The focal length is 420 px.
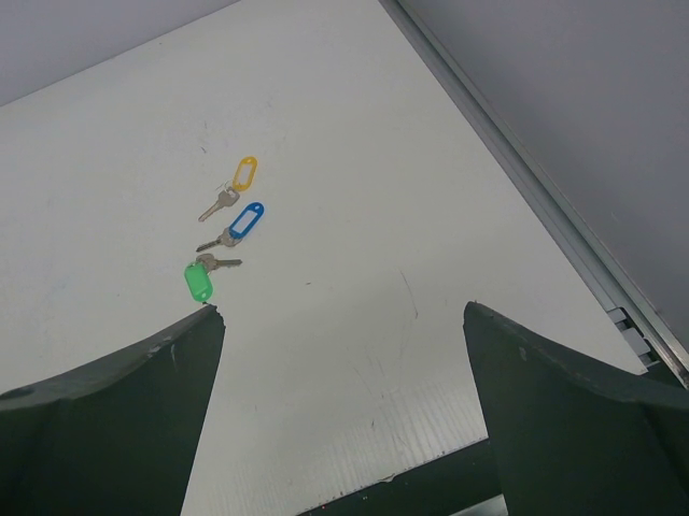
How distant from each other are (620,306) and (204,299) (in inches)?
14.96

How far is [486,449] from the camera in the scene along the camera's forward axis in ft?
1.022

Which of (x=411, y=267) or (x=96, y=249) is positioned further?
(x=96, y=249)

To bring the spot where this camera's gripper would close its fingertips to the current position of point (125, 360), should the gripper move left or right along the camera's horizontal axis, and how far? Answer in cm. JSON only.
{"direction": "left", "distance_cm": 4.8}

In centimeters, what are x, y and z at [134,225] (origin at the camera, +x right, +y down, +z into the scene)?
(-24.7, -4.5, 48.7)

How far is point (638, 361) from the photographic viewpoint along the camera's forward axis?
12.39 inches

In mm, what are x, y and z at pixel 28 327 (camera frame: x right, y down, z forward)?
(-344, 69, 451)

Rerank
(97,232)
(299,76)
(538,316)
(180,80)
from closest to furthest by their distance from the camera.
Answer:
1. (538,316)
2. (97,232)
3. (299,76)
4. (180,80)

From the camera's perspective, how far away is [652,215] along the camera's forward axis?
31.7 cm

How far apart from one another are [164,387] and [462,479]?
0.274 m

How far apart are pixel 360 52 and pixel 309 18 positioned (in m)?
0.118

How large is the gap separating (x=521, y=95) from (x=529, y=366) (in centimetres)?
39.9

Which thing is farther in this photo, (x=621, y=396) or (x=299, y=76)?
(x=299, y=76)

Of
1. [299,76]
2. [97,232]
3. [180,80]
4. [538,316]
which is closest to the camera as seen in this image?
[538,316]

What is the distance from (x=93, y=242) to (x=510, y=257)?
45.8 cm

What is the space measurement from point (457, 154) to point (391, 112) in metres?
0.099

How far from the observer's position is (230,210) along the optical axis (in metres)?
0.466

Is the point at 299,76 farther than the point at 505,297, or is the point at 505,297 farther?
the point at 299,76

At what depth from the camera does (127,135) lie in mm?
563

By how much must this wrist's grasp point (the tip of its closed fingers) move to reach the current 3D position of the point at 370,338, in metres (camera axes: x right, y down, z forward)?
(0.023, 0.047, 0.217)

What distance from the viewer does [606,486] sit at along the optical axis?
6.9 centimetres

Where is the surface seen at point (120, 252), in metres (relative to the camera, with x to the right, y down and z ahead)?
(-0.255, -0.013, 0.472)

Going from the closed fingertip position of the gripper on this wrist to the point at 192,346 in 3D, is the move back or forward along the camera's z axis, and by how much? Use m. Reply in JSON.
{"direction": "back", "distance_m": 0.030}

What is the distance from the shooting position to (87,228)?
500mm

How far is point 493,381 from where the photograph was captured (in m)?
0.120

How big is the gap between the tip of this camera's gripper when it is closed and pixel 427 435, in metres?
0.218

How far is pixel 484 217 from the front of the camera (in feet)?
1.296
